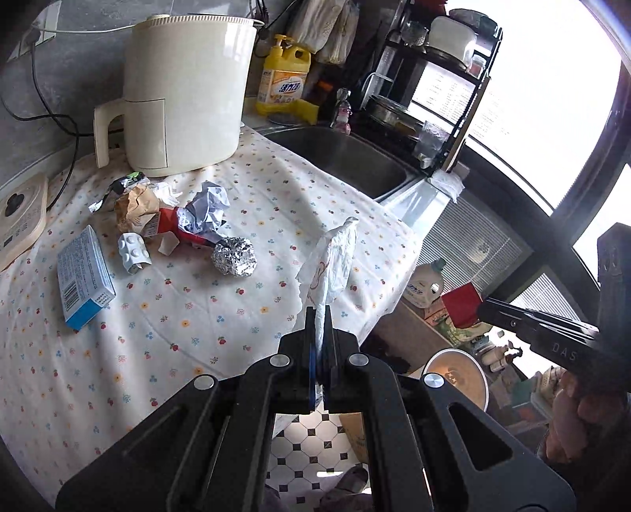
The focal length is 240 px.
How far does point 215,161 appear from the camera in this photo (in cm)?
36.6

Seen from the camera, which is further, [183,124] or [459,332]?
[459,332]

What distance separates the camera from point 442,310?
0.893 metres

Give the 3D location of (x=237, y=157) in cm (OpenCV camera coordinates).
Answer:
(-14.1, -17.2, 40.2)

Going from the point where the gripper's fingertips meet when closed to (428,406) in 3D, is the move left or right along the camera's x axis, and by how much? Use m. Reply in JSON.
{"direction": "right", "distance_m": 0.034}

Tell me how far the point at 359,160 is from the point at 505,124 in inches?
22.20

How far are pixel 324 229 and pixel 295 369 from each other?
0.249 metres

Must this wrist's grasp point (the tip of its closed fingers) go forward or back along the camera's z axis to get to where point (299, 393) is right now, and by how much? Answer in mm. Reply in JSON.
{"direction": "back", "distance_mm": 63}

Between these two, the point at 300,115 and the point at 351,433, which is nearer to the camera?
the point at 300,115

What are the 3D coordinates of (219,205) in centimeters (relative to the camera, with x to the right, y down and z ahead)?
(-10.4, -5.1, 24.5)

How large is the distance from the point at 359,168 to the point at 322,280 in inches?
24.68

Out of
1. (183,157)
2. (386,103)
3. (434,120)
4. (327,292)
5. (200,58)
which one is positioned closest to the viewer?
(327,292)

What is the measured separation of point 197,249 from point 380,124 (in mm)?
607

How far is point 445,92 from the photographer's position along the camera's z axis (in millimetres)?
649

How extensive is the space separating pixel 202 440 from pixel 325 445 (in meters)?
1.140

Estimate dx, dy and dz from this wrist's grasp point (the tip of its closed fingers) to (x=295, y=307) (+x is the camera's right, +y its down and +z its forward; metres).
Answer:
(-0.019, 0.020, 0.108)

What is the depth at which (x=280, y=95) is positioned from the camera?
22.22 inches

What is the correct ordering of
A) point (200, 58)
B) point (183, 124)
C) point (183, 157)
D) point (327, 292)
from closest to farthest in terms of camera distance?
point (327, 292) → point (200, 58) → point (183, 124) → point (183, 157)

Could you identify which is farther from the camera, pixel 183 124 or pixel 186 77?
pixel 183 124

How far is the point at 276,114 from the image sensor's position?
598 mm

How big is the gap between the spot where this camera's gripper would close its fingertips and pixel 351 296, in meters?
0.142

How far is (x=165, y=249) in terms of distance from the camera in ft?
0.766

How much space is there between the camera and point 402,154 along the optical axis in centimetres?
61.8

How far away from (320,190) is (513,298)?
956mm

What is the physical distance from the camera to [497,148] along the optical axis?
2.023 feet

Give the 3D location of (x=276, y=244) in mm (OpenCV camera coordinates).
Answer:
(-47, -9, 293)

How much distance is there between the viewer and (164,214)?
0.777ft
